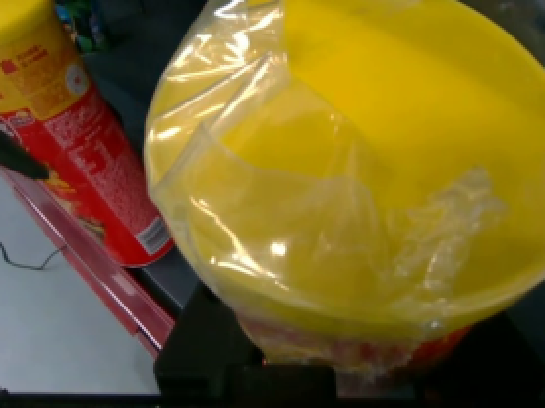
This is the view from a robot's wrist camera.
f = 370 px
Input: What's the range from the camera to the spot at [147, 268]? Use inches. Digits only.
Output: 13
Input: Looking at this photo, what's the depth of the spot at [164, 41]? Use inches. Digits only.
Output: 22
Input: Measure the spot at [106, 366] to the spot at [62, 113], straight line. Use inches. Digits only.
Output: 45
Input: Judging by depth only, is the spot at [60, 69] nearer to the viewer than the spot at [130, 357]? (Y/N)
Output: Y
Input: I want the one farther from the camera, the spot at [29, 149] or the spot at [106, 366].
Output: spot at [106, 366]
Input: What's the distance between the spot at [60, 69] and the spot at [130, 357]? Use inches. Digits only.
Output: 45
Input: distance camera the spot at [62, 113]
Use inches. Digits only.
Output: 7
